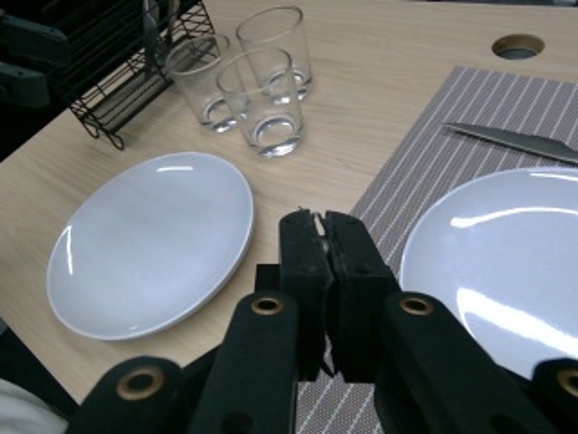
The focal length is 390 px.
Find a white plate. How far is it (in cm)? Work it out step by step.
Location: (149, 250)
Endpoints: (70, 326), (231, 165)
Size in the image = sqrt((231 - 70)^2 + (326 - 165)^2) = 228 px
True size ≈ 19.8 cm
Depth = focal length * true size / size in the image = 390 * 19.8 / 228 = 33.9 cm
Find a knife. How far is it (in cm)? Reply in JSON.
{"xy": [546, 147], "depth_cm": 32.6}
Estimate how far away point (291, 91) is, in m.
0.368
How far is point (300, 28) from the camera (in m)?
0.404
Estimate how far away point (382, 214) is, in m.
0.333
